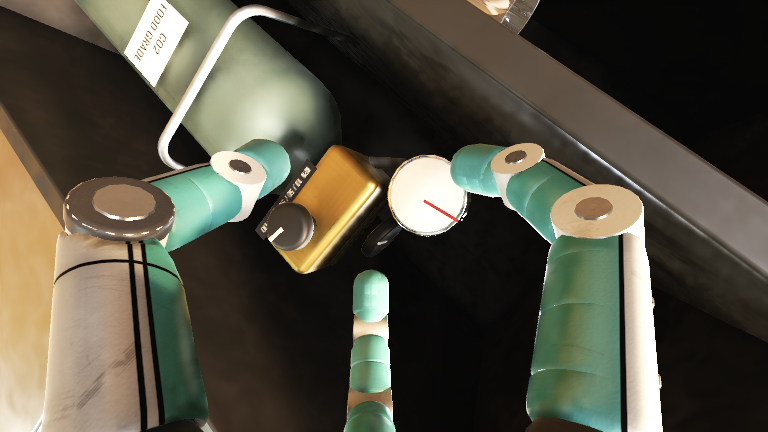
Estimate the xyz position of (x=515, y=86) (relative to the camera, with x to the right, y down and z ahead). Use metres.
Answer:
(0.057, -0.056, 0.135)

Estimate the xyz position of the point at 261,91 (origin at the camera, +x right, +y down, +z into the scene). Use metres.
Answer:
(-0.106, -0.107, 0.269)

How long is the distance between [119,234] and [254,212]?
1.302 feet

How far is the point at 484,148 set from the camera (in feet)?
0.36

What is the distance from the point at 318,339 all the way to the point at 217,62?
0.928 ft

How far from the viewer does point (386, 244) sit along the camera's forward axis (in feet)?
1.00

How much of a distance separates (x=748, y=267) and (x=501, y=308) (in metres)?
0.60

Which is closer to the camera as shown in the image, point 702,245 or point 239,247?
point 702,245

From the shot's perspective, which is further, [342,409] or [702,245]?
[342,409]

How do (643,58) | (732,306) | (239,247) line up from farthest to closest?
(643,58) > (239,247) > (732,306)

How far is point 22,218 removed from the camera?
372mm

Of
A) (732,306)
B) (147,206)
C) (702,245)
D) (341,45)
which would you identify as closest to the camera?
(147,206)

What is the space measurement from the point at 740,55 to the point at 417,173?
488mm

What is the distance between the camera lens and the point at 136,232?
6.2cm

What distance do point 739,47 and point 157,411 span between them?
621 mm

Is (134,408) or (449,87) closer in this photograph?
(134,408)

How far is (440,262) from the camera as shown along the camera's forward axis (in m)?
0.72

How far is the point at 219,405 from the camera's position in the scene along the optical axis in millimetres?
213

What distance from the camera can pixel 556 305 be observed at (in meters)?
0.06

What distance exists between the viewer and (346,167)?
22.5 cm

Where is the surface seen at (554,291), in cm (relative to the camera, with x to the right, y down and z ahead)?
(3.4, 1.5, 6.2)

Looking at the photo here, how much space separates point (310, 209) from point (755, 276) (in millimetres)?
228

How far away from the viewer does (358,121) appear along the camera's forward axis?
2.579ft
